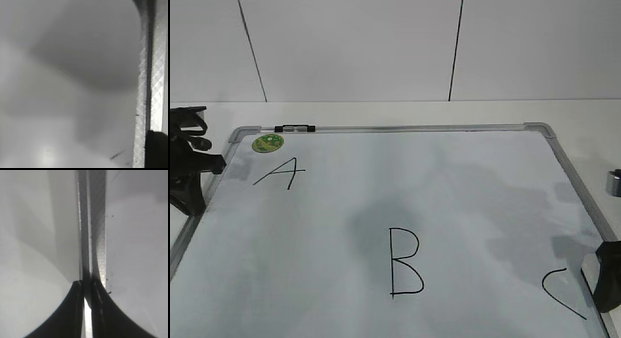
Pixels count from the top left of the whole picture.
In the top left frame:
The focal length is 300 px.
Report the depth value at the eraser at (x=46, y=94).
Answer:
9.7cm
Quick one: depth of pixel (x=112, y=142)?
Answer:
10.4cm
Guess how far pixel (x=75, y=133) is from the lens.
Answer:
10.2cm
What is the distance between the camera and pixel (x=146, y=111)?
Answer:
13.7cm
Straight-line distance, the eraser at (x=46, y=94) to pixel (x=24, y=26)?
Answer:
2.2cm
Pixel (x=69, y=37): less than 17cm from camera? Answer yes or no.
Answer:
Yes
